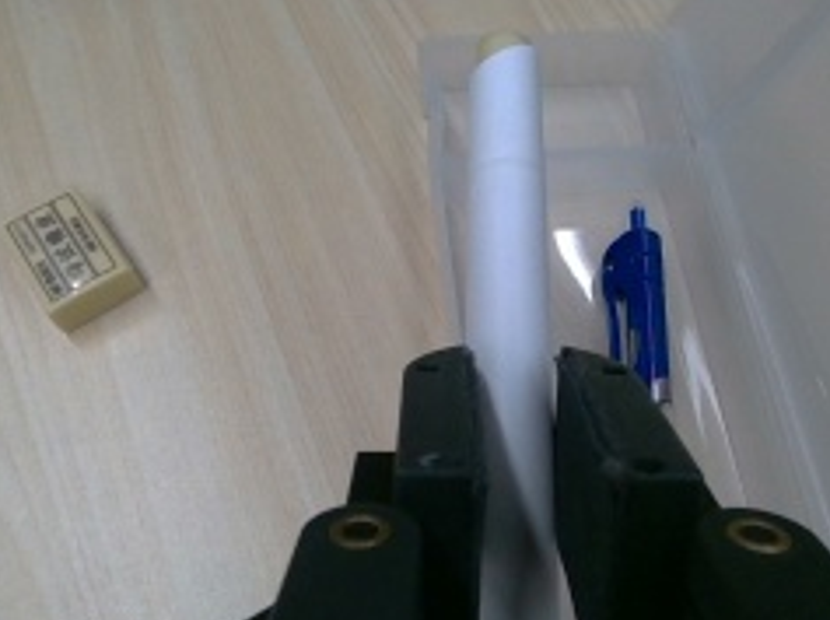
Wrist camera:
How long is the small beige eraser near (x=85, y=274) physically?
Roughly 0.031 metres
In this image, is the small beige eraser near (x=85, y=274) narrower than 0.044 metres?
Yes
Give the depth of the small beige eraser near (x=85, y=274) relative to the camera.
Roughly 0.188 metres
